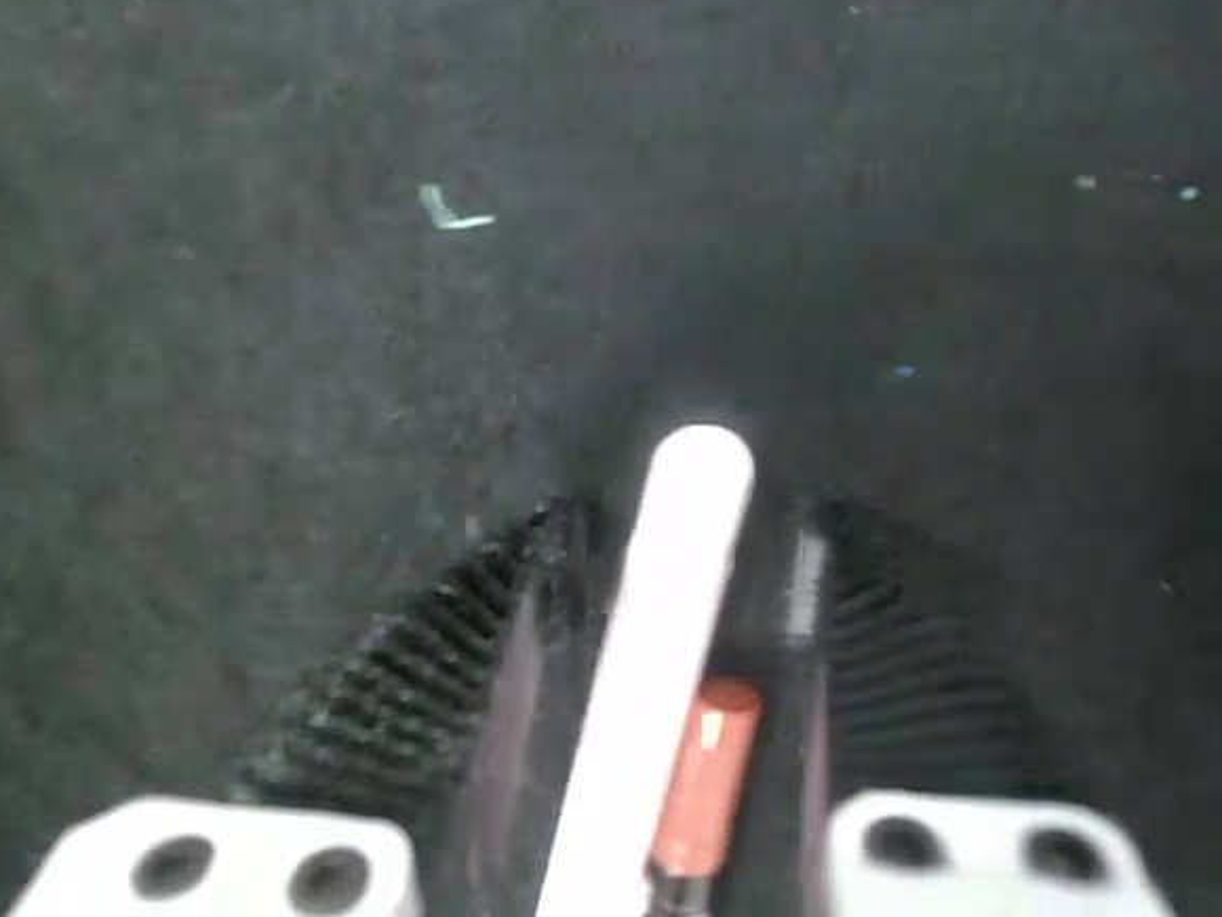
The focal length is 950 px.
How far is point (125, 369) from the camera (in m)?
0.12
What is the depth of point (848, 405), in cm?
11.5
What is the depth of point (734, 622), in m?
0.13
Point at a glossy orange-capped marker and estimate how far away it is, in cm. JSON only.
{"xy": [694, 837], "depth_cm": 12.8}
